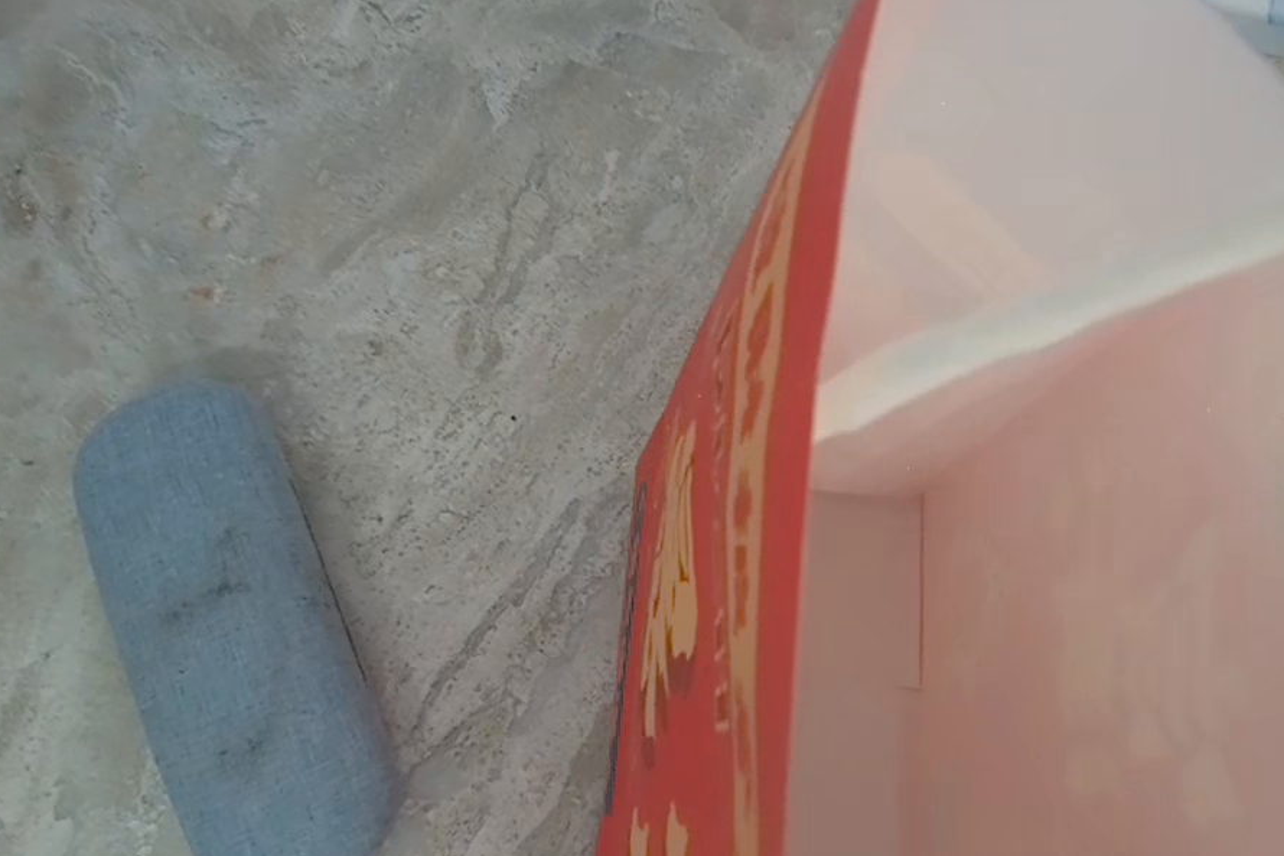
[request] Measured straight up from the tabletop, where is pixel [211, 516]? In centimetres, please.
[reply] approx. 3.6 cm
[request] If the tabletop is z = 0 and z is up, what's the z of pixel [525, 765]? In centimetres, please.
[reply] approx. 0.0 cm
